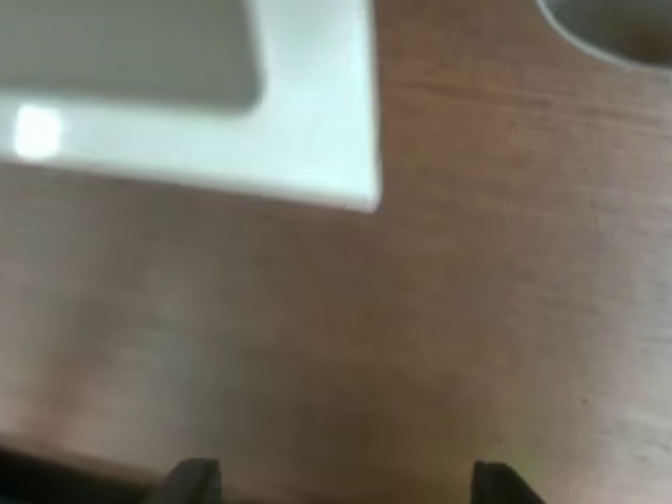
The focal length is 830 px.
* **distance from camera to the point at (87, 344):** 30.8 cm
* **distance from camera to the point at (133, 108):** 13.8 cm
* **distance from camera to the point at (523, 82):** 17.6 cm
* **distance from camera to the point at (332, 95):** 12.5 cm
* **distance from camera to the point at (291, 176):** 13.8 cm
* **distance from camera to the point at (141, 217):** 24.6 cm
